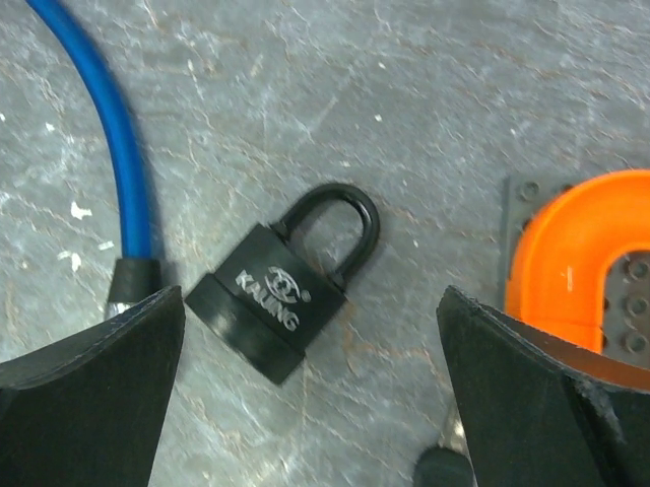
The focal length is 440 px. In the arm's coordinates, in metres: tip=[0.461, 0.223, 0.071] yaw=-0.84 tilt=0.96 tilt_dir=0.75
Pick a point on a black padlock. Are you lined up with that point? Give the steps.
Black padlock: pixel (278, 294)
Where the gripper would land if it went straight down: (315, 291)
Error right in the image: about -0.016 m
Error up in the image: about -0.001 m
Image right, in the arm's axes = (cos(yaw), sin(yaw)) = (cos(-0.84), sin(-0.84)) = (0.667, -0.745)
Image up, in the arm's axes = (-sin(yaw), cos(yaw)) = (0.745, 0.667)
Move = error right * image right + error up * image up = -0.016 * (0.667, -0.745) + (-0.001) * (0.745, 0.667) = (-0.011, 0.011) m
Target = tip + move = (0.461, 0.223) + (-0.011, 0.011) = (0.450, 0.234) m
Length of the move = sqrt((-0.011)^2 + 0.011^2) = 0.016 m
Lined up (within 0.02 m)? 0.016 < 0.02, so yes
